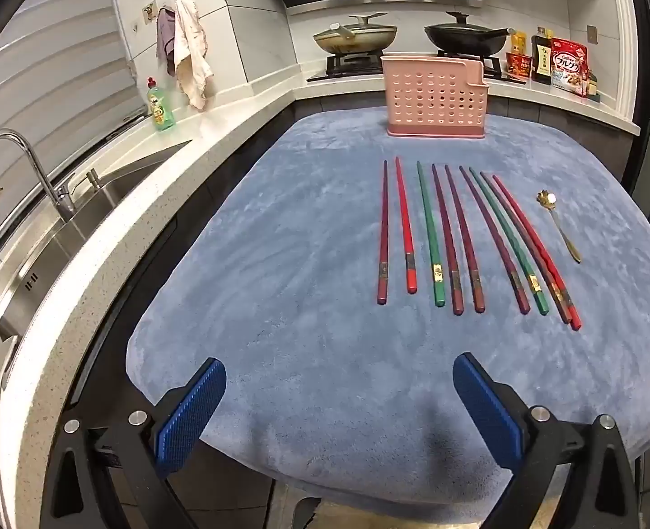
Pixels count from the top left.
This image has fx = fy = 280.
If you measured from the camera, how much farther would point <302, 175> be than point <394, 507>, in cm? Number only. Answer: 25.9
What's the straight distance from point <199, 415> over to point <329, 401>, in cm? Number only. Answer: 10.3
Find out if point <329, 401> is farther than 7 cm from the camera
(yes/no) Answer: Yes.
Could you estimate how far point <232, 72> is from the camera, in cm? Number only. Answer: 71.0
